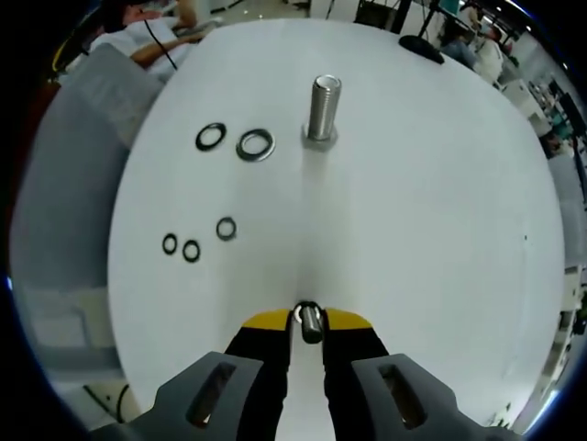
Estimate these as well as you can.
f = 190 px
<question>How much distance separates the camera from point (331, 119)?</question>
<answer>Its depth is about 5.1 in.</answer>
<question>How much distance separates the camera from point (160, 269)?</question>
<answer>Its depth is about 5.4 in.</answer>
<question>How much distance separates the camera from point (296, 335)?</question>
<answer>Its depth is about 5.1 in.</answer>
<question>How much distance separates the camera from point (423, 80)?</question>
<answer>Its depth is about 7.8 in.</answer>
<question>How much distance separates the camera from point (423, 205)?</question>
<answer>Its depth is about 6.0 in.</answer>
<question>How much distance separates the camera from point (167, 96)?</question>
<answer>Its depth is about 7.2 in.</answer>
